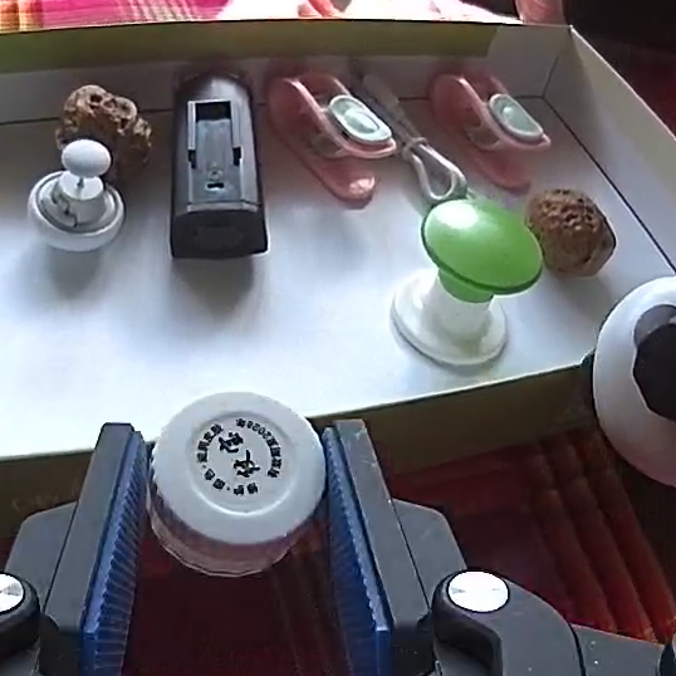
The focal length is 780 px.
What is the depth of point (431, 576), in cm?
8.2
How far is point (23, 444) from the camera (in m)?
0.170
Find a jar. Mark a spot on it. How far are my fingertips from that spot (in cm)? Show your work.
Where the fingertips would meet: at (228, 448), depth ≈ 13.1 cm
Jar: at (239, 481), depth ≈ 11.0 cm
Forward = object depth - fingertip depth = 11.0 - 13.1 = -2.1 cm
Right of the fingertips ≈ 0.2 cm
Down from the fingertips ≈ 0.0 cm
Straight-line distance = sqrt(forward^2 + right^2 + down^2) = sqrt((-2.1)^2 + 0.2^2 + 0.0^2) = 2.1 cm
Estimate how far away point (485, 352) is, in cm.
20.0
